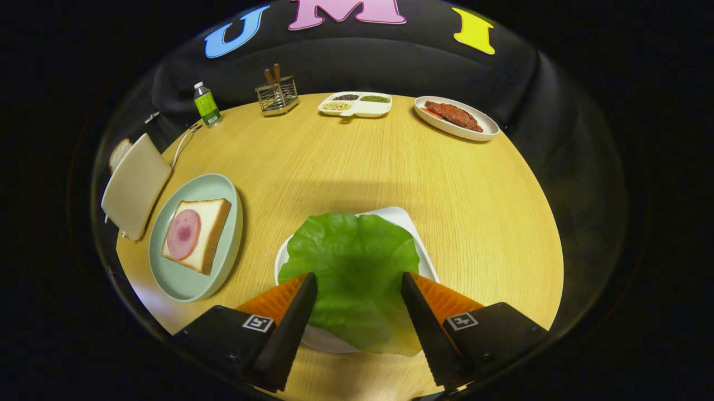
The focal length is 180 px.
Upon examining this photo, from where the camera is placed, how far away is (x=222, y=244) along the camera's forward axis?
0.171m

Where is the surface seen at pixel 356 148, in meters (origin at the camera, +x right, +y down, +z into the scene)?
(-0.009, -0.107, 0.275)

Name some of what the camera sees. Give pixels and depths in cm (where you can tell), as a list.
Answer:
- worktop (446, 189): 22.4 cm
- lettuce leaf (354, 262): 15.1 cm
- toaster (135, 186)
- white tray (399, 216): 19.5 cm

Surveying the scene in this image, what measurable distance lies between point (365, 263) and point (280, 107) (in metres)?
0.445

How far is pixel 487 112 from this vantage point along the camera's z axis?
0.488 meters

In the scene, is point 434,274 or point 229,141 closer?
point 434,274

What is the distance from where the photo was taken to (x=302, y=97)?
458mm

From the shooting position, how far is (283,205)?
0.214m

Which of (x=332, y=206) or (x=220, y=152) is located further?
(x=220, y=152)

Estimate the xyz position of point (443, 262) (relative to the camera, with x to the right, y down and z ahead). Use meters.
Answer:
(0.084, 0.064, 0.167)

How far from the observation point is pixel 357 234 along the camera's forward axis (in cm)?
16.3

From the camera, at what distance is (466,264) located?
164 millimetres

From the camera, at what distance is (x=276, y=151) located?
0.281 metres

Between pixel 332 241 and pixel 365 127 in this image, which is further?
pixel 365 127

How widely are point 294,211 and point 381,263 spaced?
0.124 metres

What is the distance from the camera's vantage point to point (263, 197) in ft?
0.728

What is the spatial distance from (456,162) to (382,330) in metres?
0.277

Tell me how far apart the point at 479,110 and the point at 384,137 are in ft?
1.775
